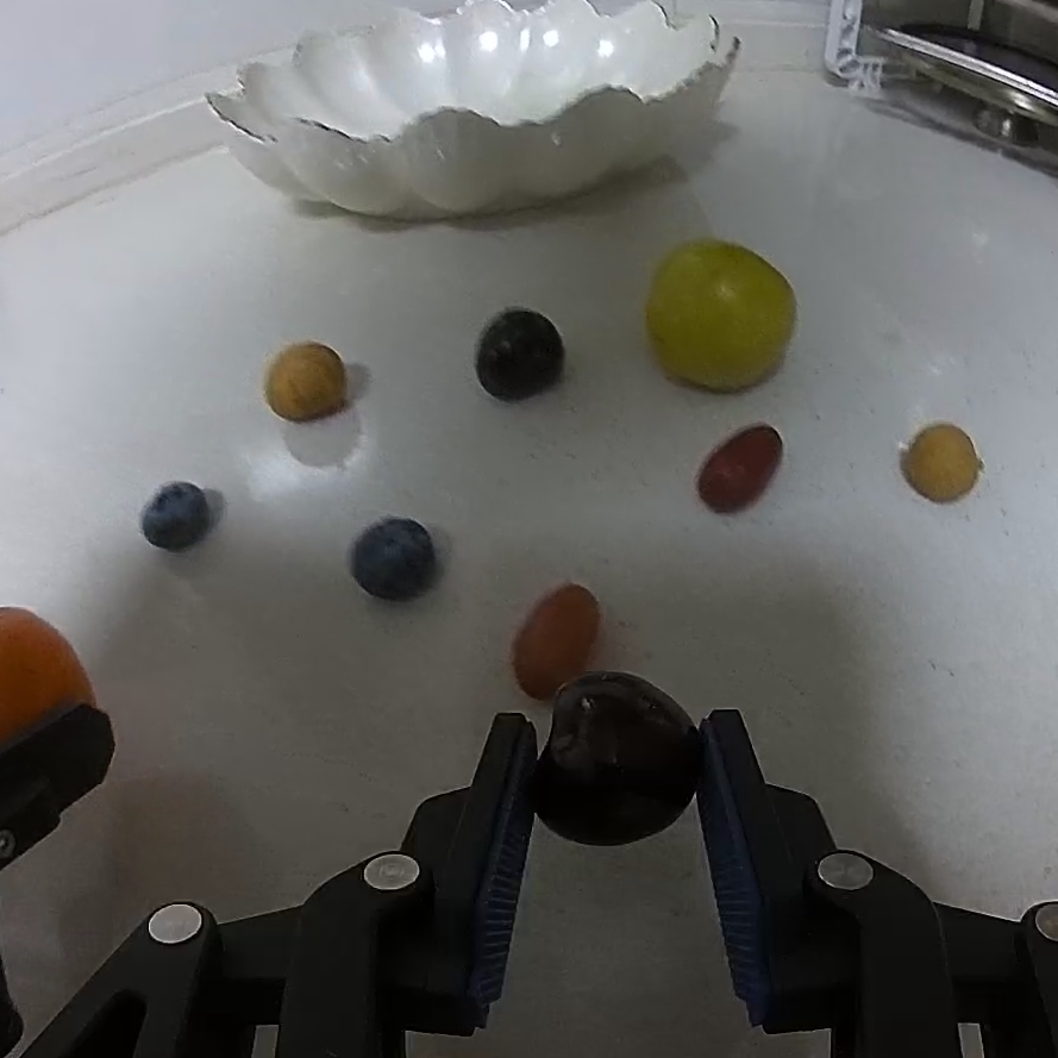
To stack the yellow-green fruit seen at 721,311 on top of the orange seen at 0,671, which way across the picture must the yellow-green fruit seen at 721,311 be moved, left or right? left
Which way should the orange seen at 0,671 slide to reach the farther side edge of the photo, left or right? right
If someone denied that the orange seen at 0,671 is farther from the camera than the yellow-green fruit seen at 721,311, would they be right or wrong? right
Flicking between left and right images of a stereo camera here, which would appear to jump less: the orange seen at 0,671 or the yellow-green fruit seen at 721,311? the yellow-green fruit
